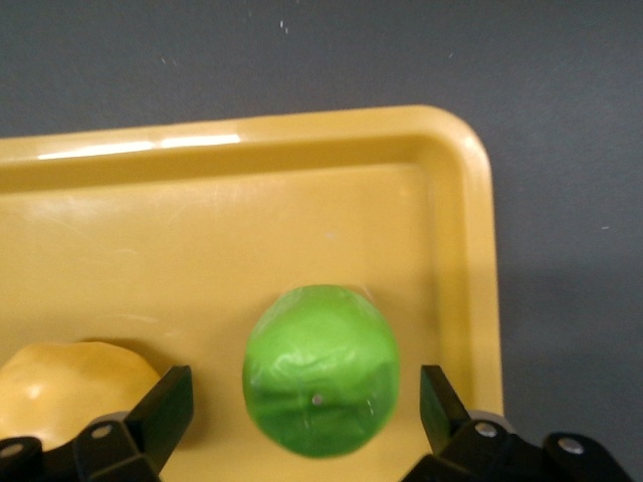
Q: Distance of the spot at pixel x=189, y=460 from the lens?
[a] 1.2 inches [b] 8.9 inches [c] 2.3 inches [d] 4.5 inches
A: [b]
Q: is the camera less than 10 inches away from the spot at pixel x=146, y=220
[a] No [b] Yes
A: [b]
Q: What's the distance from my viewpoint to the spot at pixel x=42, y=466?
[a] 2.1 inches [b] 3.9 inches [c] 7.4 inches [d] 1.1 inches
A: [b]
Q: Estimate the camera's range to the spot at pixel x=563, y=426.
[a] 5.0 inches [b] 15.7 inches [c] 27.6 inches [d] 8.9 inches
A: [d]
